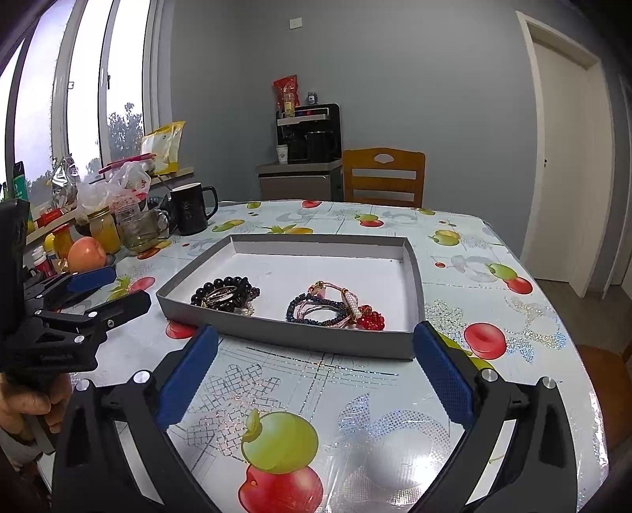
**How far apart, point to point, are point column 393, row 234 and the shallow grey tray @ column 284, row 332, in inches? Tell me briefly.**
12.8 in or so.

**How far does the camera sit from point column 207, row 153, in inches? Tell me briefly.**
Maybe 49.0 in.

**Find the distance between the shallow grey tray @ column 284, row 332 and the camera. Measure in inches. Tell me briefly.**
8.2 in.

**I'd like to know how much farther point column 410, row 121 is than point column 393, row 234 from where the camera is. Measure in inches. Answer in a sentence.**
It's 27.4 in deeper.

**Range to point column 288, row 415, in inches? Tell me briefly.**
Looks like 6.1 in.

